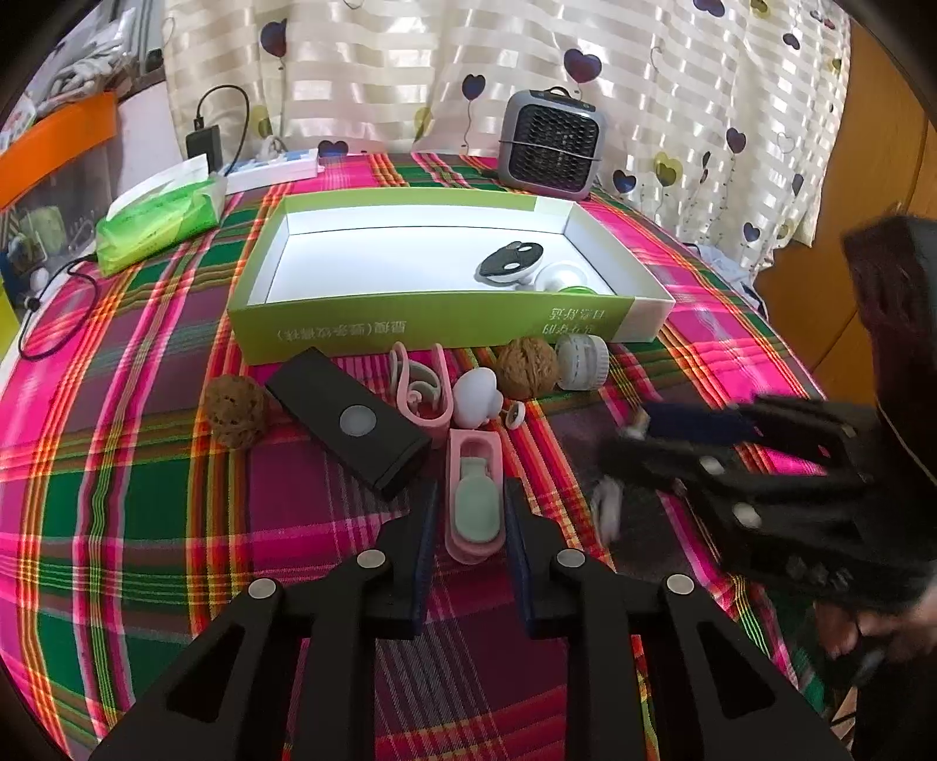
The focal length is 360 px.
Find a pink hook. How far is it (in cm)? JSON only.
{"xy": [421, 389], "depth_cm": 14.5}
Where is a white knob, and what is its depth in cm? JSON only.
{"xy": [559, 277], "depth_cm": 19.4}
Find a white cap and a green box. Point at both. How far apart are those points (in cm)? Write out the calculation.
White cap: pixel (582, 362), depth ~ 15.7 cm
Green box: pixel (410, 328), depth ~ 16.2 cm
Gap across the image ~ 8.0 cm
Depth gap = 16.2 - 15.7 = 0.5 cm
Straight-line distance = sqrt(gap across the image**2 + depth gap**2) = sqrt(8.0**2 + 0.5**2) = 8.0 cm
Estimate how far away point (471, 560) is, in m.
0.106
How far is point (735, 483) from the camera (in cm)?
8.4
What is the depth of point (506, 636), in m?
0.100
